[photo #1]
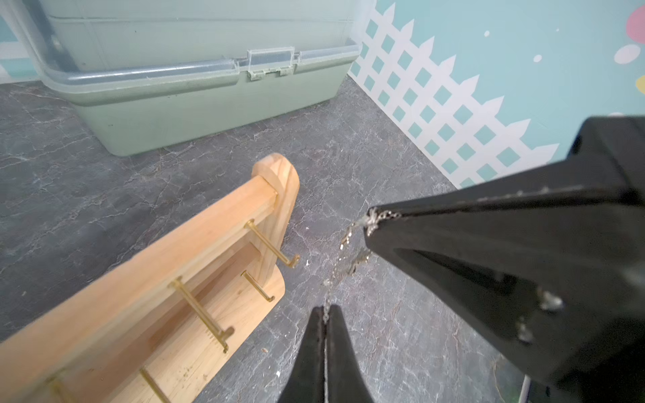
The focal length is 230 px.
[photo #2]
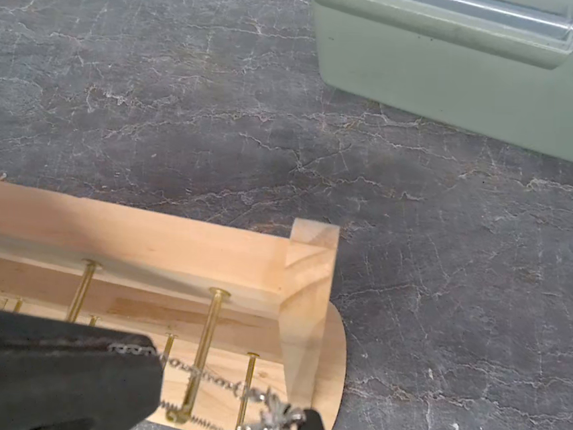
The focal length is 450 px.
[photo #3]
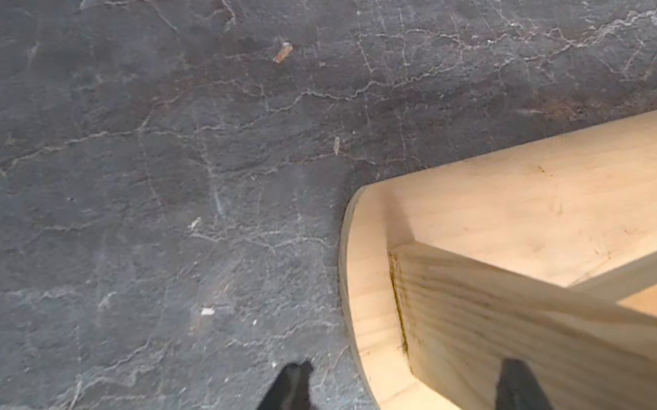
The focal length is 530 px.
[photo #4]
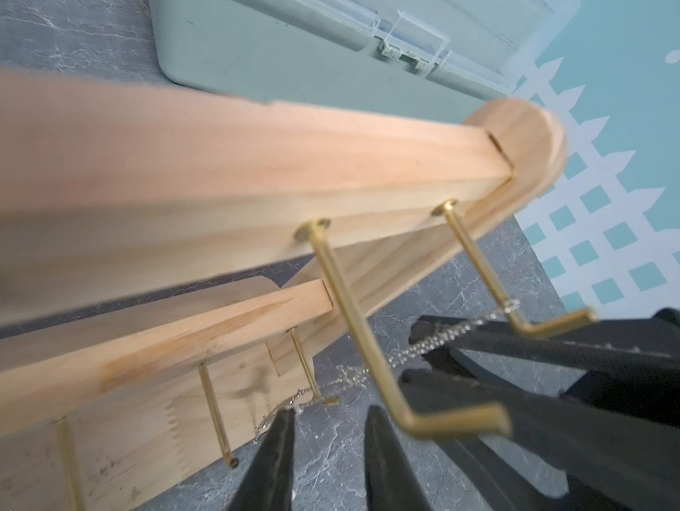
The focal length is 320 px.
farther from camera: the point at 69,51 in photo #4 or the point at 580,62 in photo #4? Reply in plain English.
The point at 580,62 in photo #4 is the farther one.

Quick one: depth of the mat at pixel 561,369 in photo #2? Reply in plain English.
Approximately 281 mm.

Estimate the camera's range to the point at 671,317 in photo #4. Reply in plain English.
The point at 671,317 in photo #4 sits about 116 mm away.

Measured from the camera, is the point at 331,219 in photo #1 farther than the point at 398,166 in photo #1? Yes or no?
No.

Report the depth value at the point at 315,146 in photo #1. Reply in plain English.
About 417 mm from the camera.

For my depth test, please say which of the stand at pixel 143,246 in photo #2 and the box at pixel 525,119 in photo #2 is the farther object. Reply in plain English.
The box, I'd say.

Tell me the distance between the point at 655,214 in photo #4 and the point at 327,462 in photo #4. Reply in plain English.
About 536 mm, straight-line.

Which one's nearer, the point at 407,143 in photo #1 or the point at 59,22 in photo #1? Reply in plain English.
The point at 59,22 in photo #1 is closer.

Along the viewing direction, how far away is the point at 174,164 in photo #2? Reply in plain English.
354 mm from the camera.

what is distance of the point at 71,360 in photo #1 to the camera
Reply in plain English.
Roughly 74 mm.

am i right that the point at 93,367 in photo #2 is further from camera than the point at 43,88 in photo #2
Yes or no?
No.

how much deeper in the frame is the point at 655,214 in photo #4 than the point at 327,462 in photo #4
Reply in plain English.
Looks like 249 mm.

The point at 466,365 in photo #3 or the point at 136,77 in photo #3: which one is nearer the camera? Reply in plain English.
The point at 466,365 in photo #3 is in front.

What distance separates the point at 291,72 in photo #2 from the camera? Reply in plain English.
Estimated at 387 mm.

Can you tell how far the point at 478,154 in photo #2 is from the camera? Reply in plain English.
Around 345 mm.

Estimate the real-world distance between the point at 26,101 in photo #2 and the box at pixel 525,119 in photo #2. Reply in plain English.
Straight line: 399 mm.

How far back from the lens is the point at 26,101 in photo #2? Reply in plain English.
387 mm or so.

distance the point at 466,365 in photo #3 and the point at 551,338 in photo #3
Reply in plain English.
The distance is about 45 mm.

